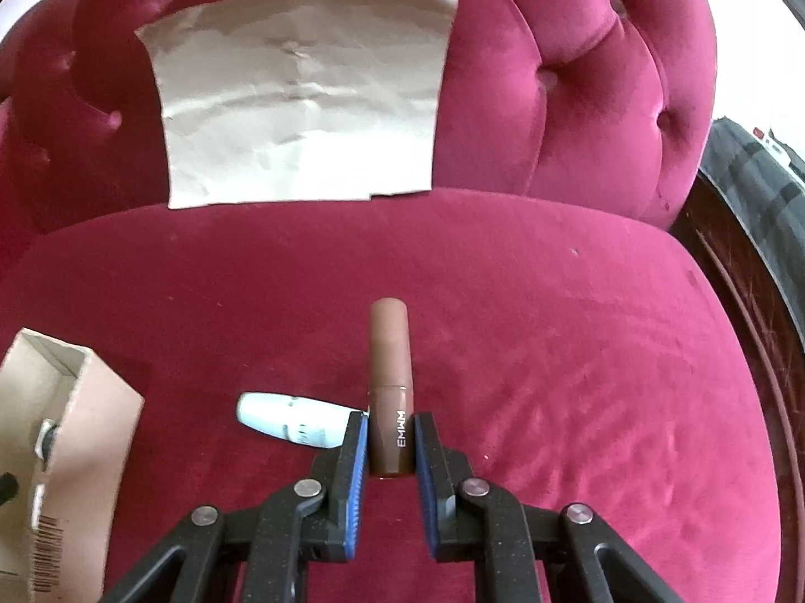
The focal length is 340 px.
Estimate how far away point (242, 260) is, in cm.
27.5
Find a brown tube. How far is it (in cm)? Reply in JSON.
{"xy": [392, 443], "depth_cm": 11.3}
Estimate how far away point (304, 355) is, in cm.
22.5
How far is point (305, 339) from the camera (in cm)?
23.2
